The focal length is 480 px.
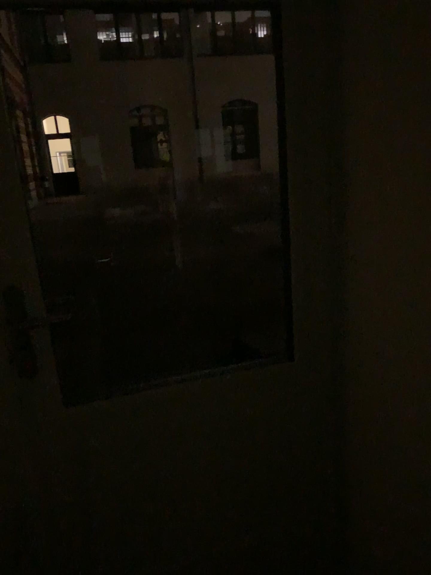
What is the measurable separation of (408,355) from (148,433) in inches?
27.1

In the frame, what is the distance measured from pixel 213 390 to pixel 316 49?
89 cm

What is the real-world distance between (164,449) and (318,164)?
85cm

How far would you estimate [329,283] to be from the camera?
4.27ft

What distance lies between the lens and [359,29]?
1097 millimetres

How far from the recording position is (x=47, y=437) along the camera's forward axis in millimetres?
1183

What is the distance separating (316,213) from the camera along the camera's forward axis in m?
1.19

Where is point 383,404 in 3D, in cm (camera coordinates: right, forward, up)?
(43, 122, -31)

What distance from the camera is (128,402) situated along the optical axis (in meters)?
1.22

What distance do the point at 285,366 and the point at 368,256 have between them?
1.24 ft

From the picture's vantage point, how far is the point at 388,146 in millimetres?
1043

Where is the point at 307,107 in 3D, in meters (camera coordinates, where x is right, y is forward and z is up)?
(0.22, 1.12, 0.41)

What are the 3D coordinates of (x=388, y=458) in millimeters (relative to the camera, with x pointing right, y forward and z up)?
(449, 1229, -457)

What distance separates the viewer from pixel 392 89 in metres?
1.01

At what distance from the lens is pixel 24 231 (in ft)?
3.45

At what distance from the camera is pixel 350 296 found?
1.31 meters
